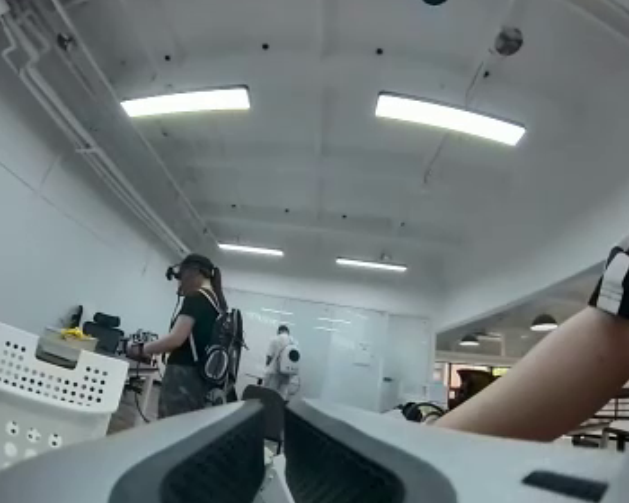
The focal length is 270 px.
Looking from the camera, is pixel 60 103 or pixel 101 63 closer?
pixel 60 103

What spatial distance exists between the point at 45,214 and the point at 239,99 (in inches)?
102.80

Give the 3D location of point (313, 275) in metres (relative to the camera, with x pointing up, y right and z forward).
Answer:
(-0.507, -0.014, 5.683)

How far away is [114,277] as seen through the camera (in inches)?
138.16

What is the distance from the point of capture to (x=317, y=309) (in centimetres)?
540.7

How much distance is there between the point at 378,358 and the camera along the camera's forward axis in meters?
5.109

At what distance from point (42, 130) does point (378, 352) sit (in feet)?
20.551

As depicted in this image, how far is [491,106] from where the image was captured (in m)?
2.518

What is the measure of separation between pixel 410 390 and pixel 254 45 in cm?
591.9

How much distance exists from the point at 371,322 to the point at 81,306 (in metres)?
5.056

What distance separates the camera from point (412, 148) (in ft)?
10.745

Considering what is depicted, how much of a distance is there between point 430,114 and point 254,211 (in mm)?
3871

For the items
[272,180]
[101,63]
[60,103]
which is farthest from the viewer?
[272,180]

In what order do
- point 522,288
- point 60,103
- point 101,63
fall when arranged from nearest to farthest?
1. point 60,103
2. point 101,63
3. point 522,288

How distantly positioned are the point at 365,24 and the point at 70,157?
3.509m

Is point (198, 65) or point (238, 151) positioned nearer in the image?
point (198, 65)

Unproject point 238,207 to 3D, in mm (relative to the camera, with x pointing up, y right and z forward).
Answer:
(870, -1462, 5086)

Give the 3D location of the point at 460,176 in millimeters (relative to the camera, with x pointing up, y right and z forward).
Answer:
(1044, 2044, 3590)

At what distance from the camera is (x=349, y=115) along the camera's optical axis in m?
2.955

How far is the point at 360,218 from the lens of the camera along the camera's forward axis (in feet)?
16.345

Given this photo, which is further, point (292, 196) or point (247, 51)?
point (292, 196)

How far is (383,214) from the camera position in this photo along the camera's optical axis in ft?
15.645

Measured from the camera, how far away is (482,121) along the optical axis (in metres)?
1.795
